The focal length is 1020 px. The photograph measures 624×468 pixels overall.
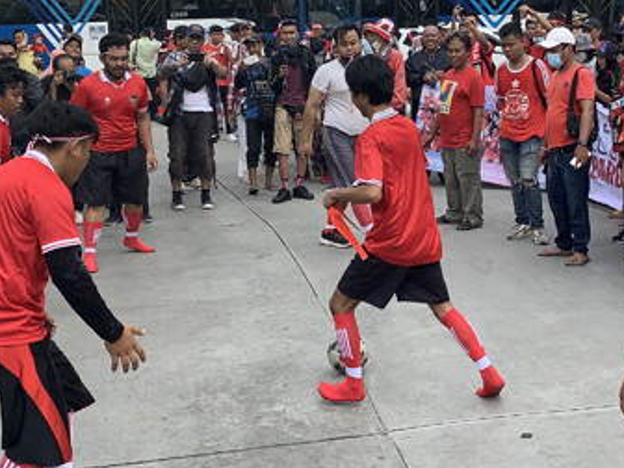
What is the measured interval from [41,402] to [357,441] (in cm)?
158

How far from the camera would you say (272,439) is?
4874 millimetres

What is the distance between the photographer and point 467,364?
18.9 ft

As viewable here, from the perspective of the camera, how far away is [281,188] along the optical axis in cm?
1147

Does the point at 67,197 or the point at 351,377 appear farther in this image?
the point at 351,377

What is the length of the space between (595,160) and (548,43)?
2.40 m

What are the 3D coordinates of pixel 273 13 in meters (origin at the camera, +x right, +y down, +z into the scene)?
(-0.77, -4.58, 21.27)

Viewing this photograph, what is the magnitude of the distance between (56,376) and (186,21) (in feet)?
63.2

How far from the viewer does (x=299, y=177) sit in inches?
452

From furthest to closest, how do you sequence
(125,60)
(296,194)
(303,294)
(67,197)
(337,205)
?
1. (296,194)
2. (125,60)
3. (303,294)
4. (337,205)
5. (67,197)

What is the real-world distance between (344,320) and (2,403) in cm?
190

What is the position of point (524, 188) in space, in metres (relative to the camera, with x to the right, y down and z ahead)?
(1.86, -0.40, 8.77)

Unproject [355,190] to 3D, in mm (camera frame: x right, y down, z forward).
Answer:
(212, -209, 4855)

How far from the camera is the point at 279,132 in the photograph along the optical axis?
11.4m

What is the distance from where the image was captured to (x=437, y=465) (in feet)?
14.6

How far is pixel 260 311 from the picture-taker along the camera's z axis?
709cm

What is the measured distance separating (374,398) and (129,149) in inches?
176

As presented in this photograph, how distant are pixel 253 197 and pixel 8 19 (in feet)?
49.6

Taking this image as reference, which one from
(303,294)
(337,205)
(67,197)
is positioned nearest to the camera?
(67,197)

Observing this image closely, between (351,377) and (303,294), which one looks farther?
(303,294)

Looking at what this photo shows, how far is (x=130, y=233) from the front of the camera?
30.5 ft

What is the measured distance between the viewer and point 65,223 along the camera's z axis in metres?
3.73

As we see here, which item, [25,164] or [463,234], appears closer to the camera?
[25,164]
